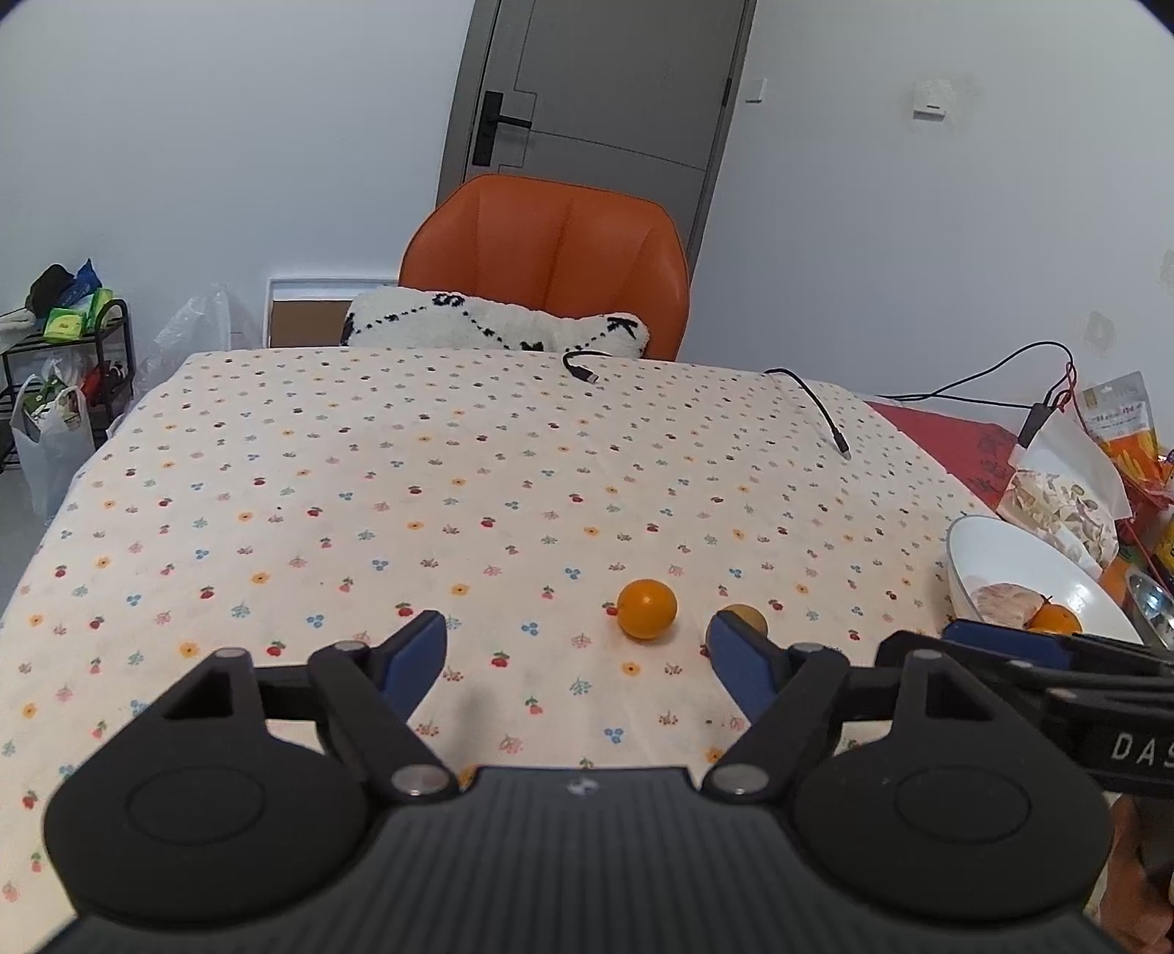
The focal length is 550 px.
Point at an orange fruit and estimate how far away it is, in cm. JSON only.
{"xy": [646, 607], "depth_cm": 21.6}
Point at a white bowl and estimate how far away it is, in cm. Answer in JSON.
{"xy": [988, 551], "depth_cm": 30.1}
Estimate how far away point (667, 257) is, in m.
0.811
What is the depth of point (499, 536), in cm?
26.4
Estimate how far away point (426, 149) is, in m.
1.298
